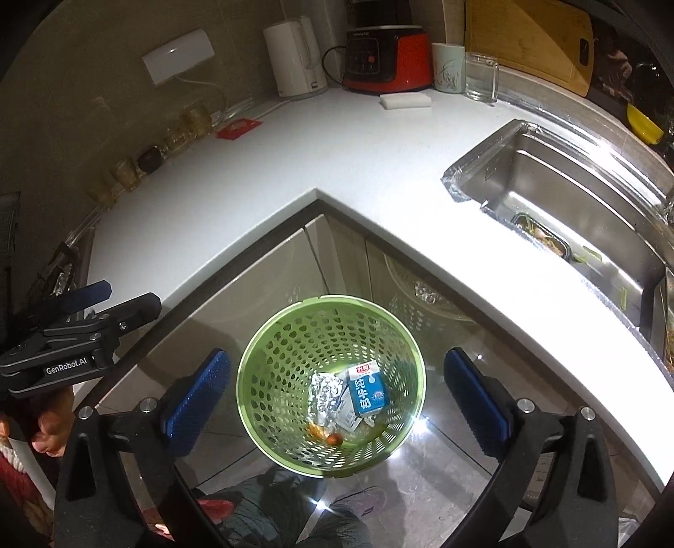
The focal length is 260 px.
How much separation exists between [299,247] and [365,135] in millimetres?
216

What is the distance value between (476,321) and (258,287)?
0.945ft

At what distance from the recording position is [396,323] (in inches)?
14.10

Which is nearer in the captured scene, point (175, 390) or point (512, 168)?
point (175, 390)

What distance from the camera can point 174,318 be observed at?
28.8 cm

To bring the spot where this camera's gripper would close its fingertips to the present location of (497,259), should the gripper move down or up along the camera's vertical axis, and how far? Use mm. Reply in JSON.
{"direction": "up", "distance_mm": 54}

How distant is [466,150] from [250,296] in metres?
0.390

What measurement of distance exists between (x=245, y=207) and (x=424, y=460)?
994 mm

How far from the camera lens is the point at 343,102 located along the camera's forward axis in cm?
51.8

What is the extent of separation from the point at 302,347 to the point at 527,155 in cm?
64.8

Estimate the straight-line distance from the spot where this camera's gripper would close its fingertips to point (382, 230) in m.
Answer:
0.160

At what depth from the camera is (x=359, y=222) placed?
28.5 cm

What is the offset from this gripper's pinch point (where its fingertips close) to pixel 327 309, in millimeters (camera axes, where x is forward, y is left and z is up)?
(284, 14, -14)

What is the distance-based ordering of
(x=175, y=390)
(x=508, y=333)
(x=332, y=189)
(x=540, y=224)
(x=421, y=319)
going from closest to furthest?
(x=175, y=390), (x=508, y=333), (x=332, y=189), (x=421, y=319), (x=540, y=224)

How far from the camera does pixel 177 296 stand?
0.869 feet

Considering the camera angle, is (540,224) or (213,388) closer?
(213,388)

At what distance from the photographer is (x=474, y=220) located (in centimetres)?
24.1

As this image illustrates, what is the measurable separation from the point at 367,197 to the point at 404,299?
0.153 metres

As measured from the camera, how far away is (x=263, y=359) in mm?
400

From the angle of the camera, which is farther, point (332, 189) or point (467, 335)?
point (332, 189)

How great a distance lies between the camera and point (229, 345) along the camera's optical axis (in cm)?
38.7

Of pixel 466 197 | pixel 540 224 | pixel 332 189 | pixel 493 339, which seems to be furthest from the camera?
pixel 540 224

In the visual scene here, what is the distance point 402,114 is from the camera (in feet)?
1.398

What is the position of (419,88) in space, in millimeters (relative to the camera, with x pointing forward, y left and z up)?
(511, -214, 483)

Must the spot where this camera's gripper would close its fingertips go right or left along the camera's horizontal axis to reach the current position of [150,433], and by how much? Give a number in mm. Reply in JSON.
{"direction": "left", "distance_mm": 56}

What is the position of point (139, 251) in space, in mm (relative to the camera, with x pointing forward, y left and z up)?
(326, 313, 41)

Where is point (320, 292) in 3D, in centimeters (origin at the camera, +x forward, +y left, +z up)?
(48.3, 2.8, -2.8)
